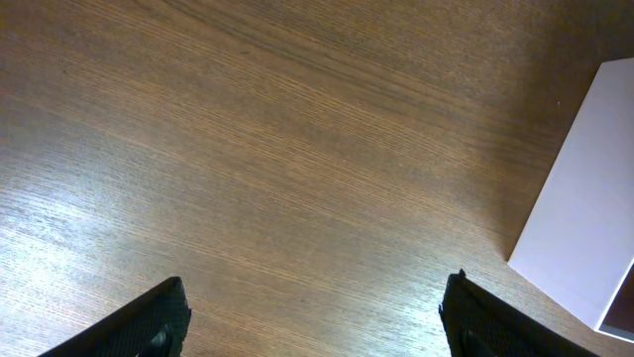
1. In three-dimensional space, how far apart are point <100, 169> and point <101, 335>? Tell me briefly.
That's roughly 24.9 cm.
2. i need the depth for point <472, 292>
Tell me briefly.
That's 8.0 cm.
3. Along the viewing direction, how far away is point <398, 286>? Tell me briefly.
Its depth is about 30.1 cm.
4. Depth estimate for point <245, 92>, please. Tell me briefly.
The depth is 25.7 cm.
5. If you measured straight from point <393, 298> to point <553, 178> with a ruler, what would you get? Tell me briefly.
Just about 17.7 cm.
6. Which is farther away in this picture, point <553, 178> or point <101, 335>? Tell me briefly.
Looks like point <553, 178>.
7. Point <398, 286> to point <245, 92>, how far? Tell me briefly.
I'd say 22.0 cm.
